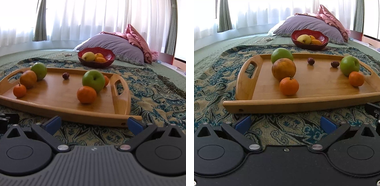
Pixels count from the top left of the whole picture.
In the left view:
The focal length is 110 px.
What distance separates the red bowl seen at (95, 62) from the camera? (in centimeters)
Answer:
Maybe 52 cm.
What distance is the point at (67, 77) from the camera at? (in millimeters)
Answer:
It's 335 mm away.
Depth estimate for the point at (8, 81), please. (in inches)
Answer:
Maybe 12 in.
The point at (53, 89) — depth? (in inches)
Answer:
11 in or so.
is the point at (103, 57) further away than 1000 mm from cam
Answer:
nope
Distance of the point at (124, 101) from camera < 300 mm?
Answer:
yep
